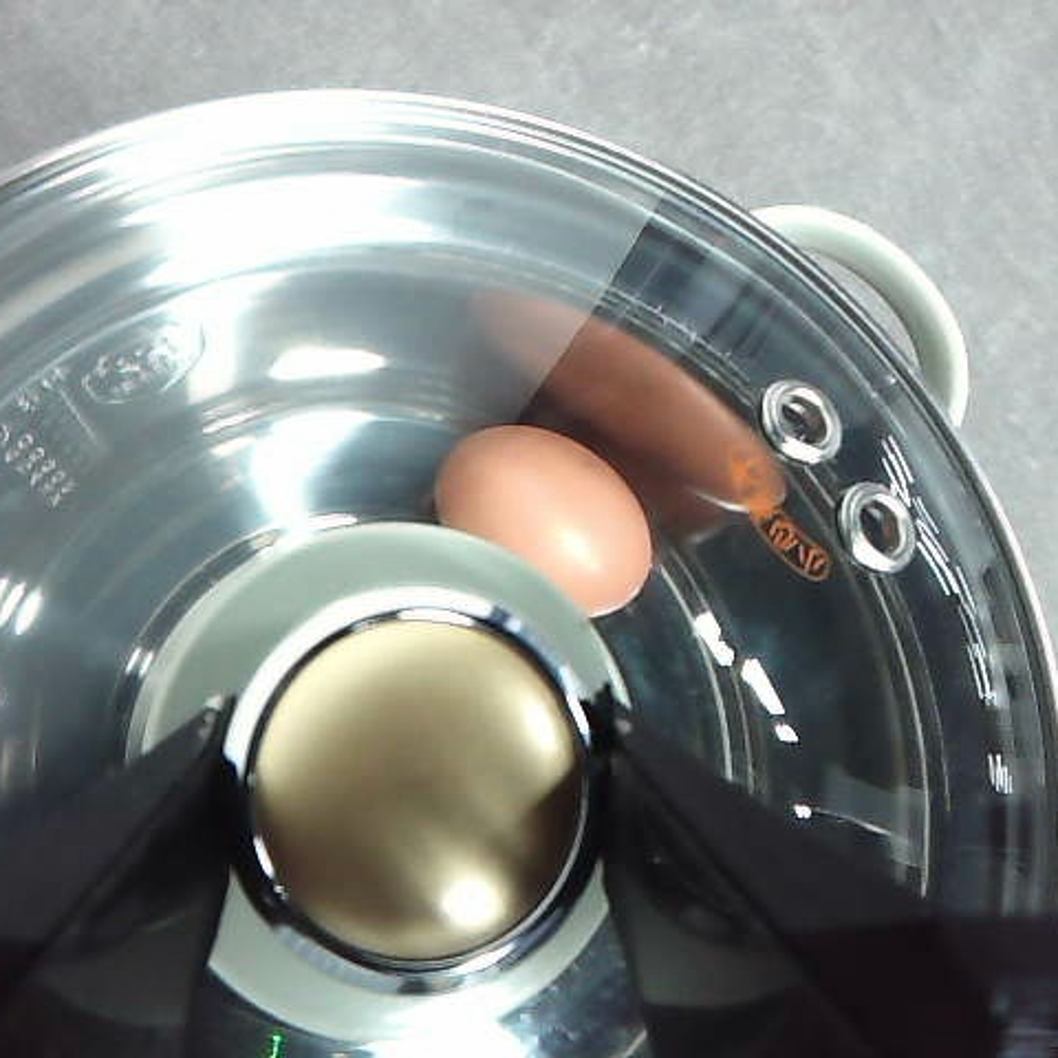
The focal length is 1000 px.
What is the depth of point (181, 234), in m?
0.18
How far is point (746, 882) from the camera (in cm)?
8.6
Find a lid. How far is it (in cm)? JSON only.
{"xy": [36, 497], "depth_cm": 19.4}
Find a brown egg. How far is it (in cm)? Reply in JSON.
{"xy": [521, 486], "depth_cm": 21.1}
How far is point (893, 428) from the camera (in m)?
0.19
